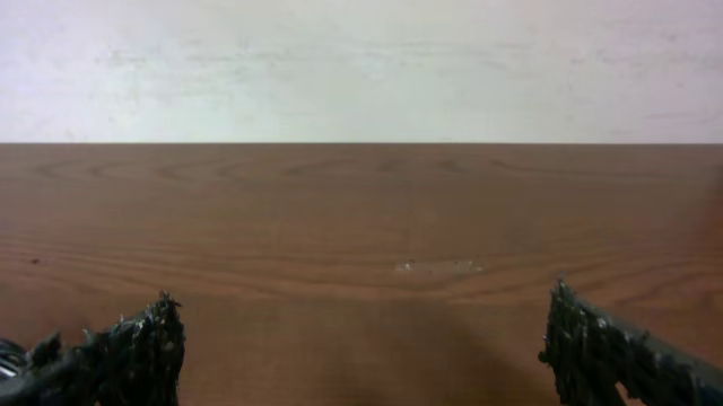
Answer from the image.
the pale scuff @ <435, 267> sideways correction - 2.8in right
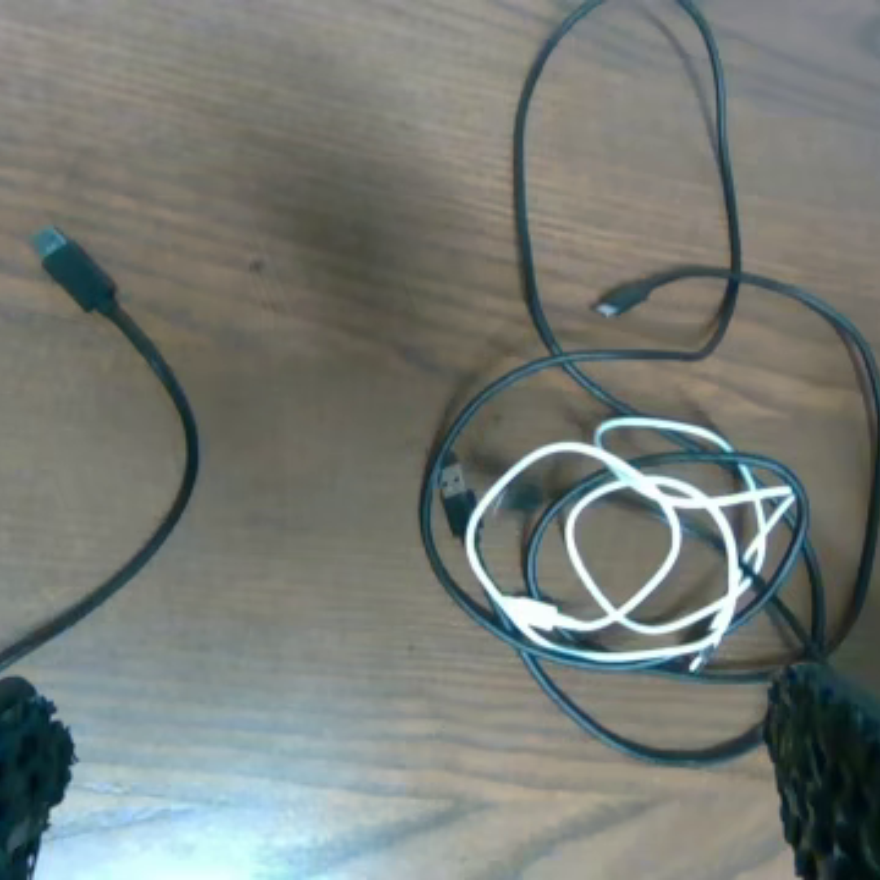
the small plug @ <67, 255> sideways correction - 5.5in left
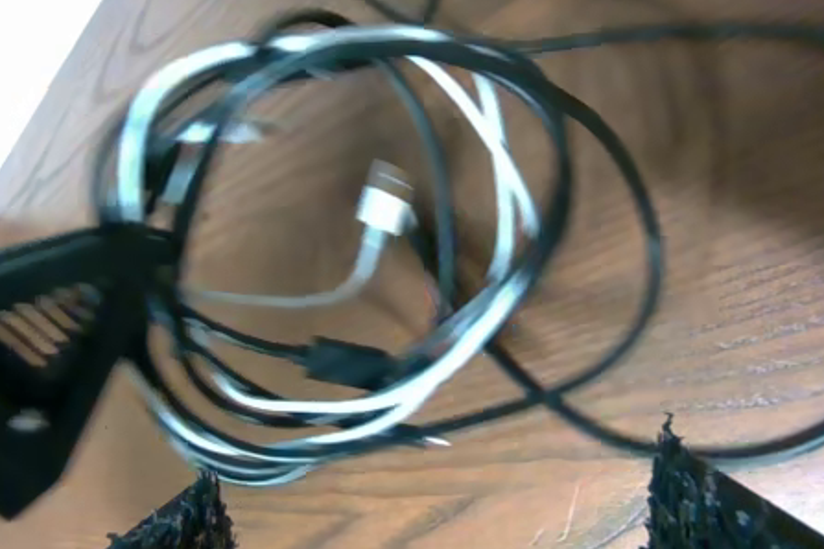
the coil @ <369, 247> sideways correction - 1.1in left
